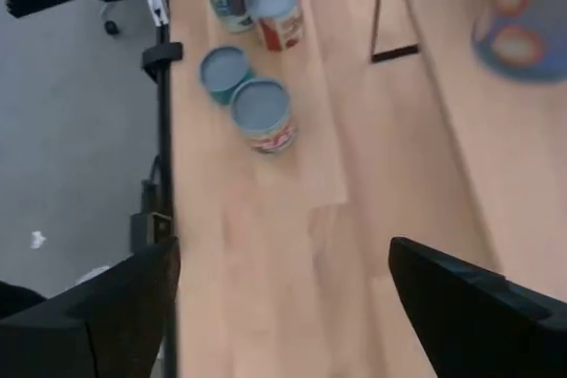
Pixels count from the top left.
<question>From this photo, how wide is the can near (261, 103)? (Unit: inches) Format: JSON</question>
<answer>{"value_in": 2.2}</answer>
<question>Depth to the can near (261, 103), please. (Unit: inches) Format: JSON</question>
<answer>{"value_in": 13.7}</answer>
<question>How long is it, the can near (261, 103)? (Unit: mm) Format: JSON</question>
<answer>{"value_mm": 79}</answer>
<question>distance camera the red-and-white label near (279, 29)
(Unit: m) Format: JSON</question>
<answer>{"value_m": 0.390}</answer>
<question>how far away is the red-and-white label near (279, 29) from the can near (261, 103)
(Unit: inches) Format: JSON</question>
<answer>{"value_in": 4.2}</answer>
